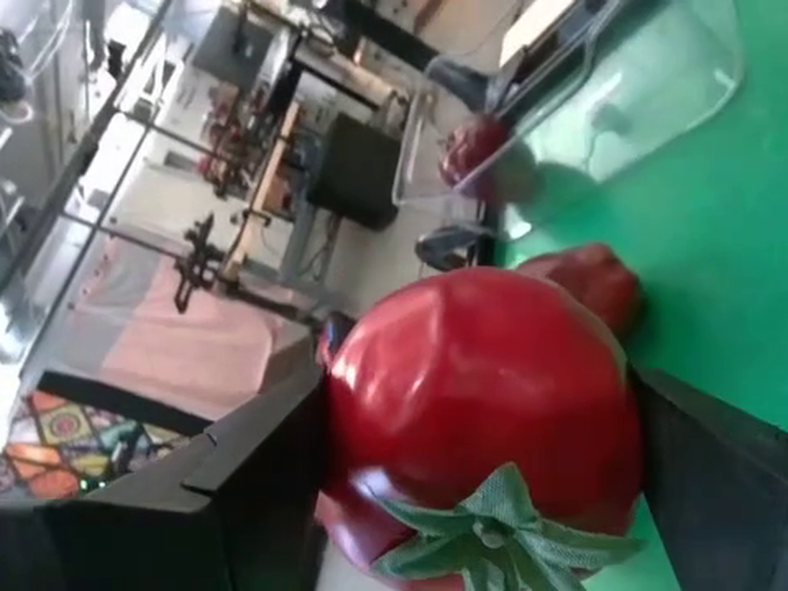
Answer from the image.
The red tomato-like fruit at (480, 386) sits 2.5 centimetres from the gripper's fingertips.
